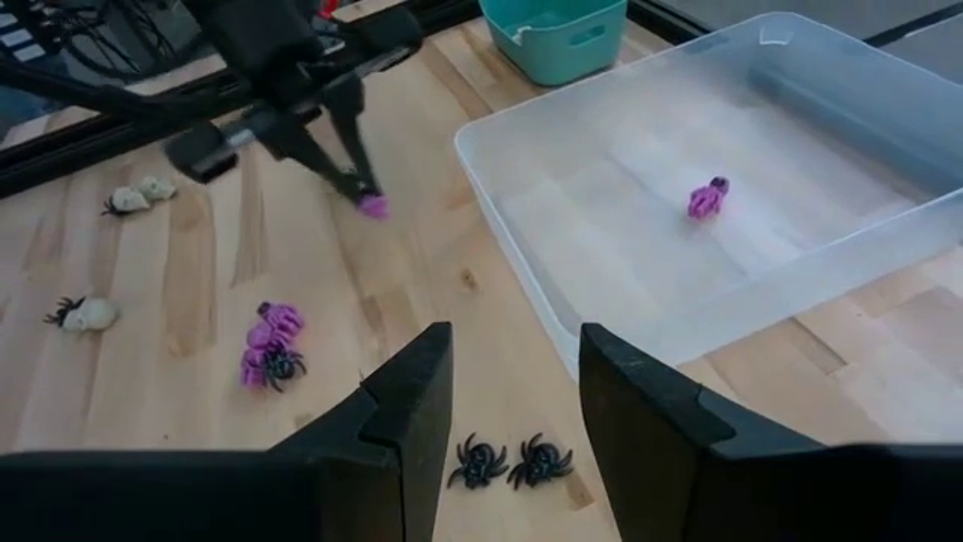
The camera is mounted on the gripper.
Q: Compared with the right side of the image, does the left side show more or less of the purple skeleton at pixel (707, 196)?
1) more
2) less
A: 2
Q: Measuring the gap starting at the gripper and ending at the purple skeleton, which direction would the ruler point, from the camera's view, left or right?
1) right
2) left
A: 1
